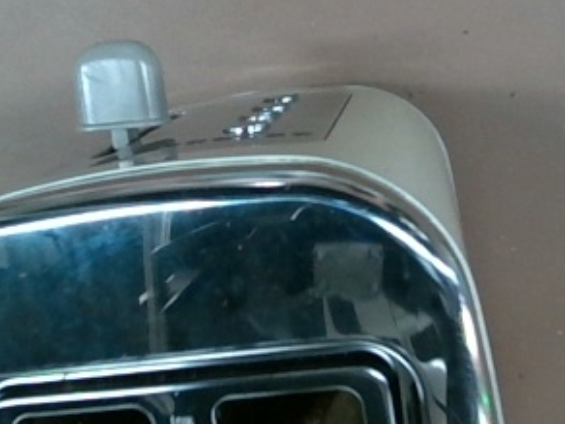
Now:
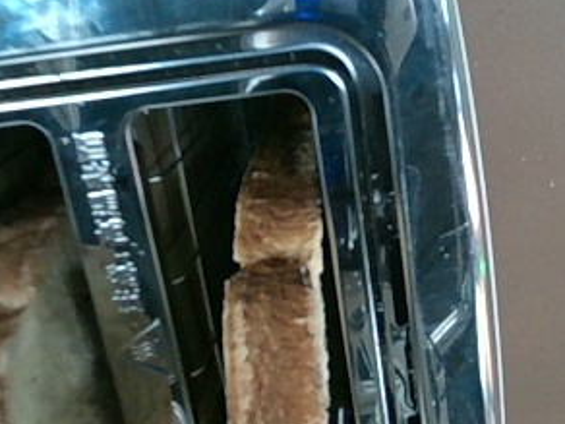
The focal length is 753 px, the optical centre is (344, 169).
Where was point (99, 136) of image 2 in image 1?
[190, 419]
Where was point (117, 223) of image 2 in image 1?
out of view
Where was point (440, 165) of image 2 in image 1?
out of view
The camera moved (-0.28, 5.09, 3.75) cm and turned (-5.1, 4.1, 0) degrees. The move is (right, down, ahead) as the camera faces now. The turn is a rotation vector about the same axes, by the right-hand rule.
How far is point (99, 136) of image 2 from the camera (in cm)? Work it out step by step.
In image 1: (190, 419)
Lens distortion: small
Corrected for the turn = (190, 419) rotated by (5.1, -4.1, 0) degrees = (138, 350)
Parallax in y = 350 - 136 = 214 px
Pixels from centre = 350 - 169 = 181 px
Depth = (focal length * move down - pixels from centre * move ahead) / parallax = (753 * 5.09 - 181 * 3.75) / 214 = (3832.77 - 678.75) / 214 = 3154.02 / 214 = 14.7 cm
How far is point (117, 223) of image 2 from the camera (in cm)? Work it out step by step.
In image 1: out of view, so can't triangulate
Depth by eye ~ 15.3 cm
